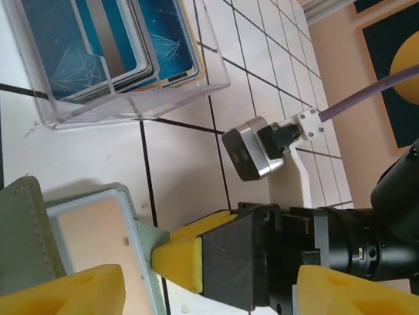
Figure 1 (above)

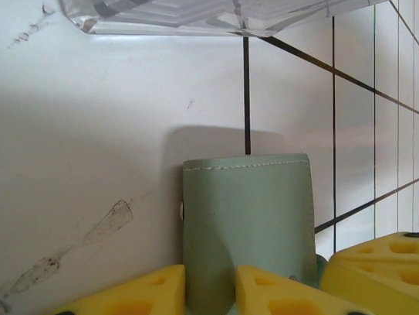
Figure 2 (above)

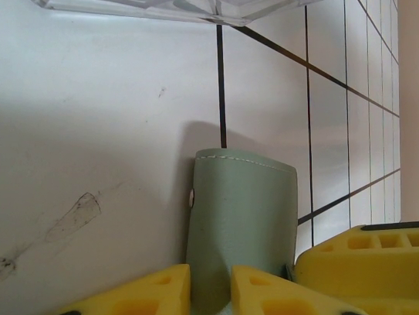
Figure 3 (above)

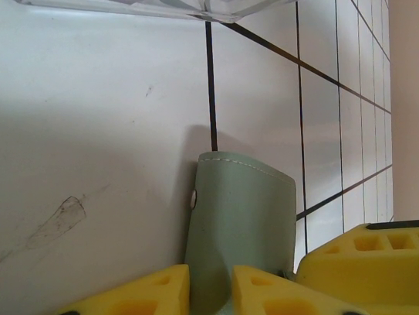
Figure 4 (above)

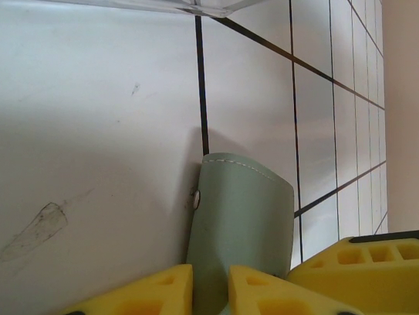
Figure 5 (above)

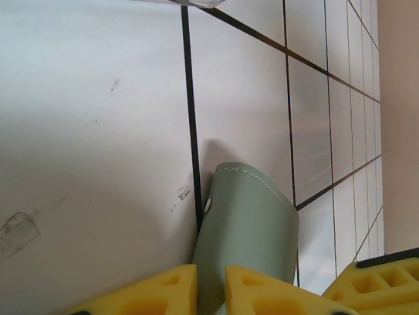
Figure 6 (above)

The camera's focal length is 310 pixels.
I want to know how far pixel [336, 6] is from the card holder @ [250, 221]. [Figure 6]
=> 11.3 in.
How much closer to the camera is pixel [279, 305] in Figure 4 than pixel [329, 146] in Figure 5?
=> 7.7 in.
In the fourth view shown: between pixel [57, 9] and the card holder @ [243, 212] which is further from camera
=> The card holder @ [243, 212].
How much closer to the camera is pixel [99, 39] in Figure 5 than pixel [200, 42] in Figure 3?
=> 1.3 in.
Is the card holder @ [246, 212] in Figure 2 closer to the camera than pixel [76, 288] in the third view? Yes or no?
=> No.
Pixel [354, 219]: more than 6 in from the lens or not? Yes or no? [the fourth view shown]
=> Yes.
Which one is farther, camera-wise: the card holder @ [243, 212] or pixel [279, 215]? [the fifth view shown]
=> Pixel [279, 215].
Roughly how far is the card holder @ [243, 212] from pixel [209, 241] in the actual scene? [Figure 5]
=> 0.6 in.
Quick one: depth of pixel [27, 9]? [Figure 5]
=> 2.7 in.
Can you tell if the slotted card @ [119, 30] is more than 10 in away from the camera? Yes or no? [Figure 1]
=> No.
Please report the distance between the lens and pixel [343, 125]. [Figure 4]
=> 11.6 in.
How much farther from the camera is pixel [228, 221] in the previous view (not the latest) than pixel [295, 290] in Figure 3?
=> 1.1 in.
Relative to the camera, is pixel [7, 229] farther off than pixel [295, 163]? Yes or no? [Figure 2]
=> No.
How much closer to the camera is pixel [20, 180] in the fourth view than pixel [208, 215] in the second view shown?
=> 1.1 in.
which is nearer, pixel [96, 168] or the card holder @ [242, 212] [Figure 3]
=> Pixel [96, 168].
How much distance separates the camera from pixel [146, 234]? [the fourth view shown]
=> 3.7 in.
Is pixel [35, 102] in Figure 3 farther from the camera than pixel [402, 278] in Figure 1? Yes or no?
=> No.
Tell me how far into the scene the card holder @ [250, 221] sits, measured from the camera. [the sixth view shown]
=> 4.3 in.
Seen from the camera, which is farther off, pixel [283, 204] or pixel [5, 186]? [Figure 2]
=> Pixel [283, 204].
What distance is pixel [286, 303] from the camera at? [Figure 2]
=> 2.7 in.
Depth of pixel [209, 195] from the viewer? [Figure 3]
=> 3.9 in.
